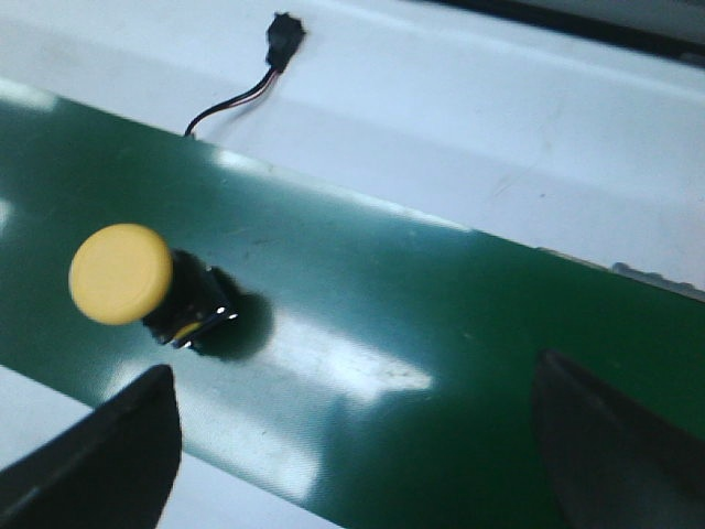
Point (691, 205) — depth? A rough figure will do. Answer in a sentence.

Point (691, 205) has a depth from the camera of 0.32 m.

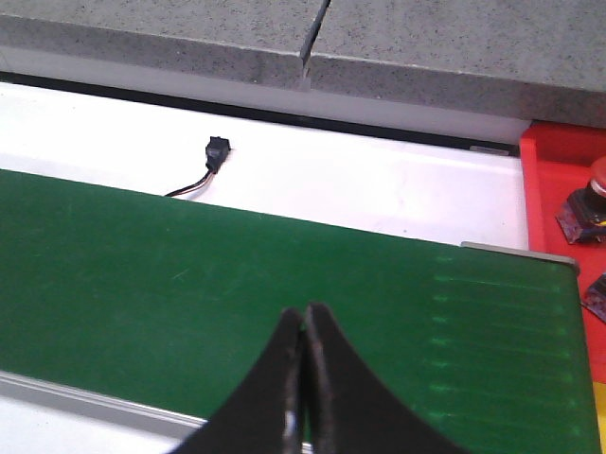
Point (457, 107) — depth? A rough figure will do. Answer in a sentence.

Point (457, 107) has a depth from the camera of 0.44 m.

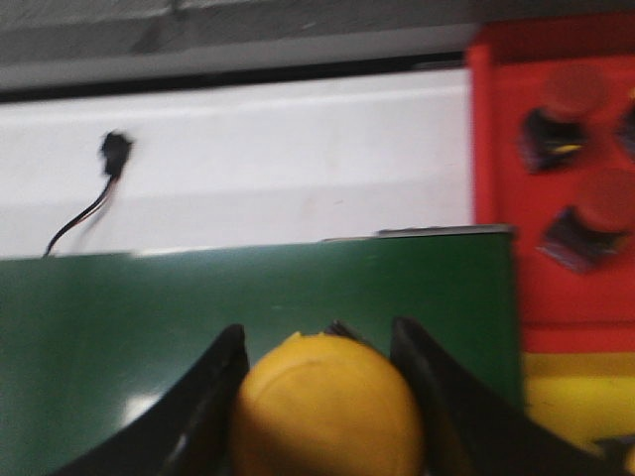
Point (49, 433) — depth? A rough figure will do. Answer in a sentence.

Point (49, 433) has a depth from the camera of 0.28 m.

